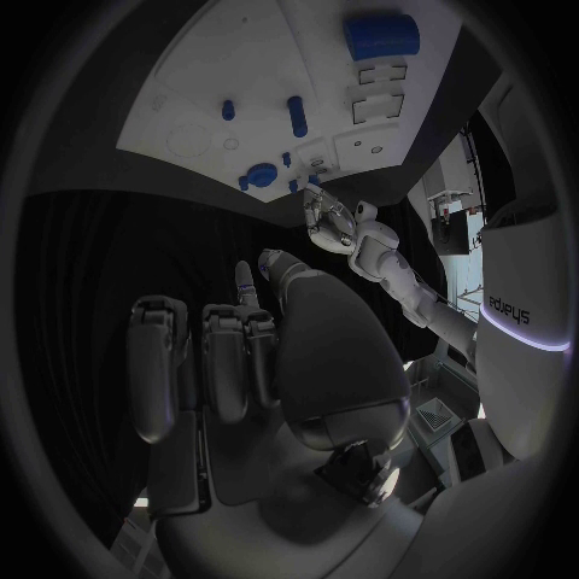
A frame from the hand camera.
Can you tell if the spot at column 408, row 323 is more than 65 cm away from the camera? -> yep
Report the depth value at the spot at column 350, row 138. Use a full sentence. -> The spot at column 350, row 138 lies at roughly 21.3 cm from the camera.
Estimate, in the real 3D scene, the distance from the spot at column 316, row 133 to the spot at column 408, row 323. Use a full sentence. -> In the real scene, the spot at column 316, row 133 and the spot at column 408, row 323 are separated by 143.4 cm, point to point.
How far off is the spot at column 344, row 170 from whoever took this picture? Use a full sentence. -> The estimated depth of the spot at column 344, row 170 from the camera is 33.1 cm.
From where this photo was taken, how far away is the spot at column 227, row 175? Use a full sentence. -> From the viewpoint of this photo, the spot at column 227, row 175 is 27.9 cm away.
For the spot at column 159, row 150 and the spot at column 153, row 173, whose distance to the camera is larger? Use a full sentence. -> When the spot at column 159, row 150 and the spot at column 153, row 173 are compared by camera distance, the farther is the spot at column 153, row 173.
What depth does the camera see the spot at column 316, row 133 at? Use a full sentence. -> From the lens, the spot at column 316, row 133 is about 21.0 cm away.
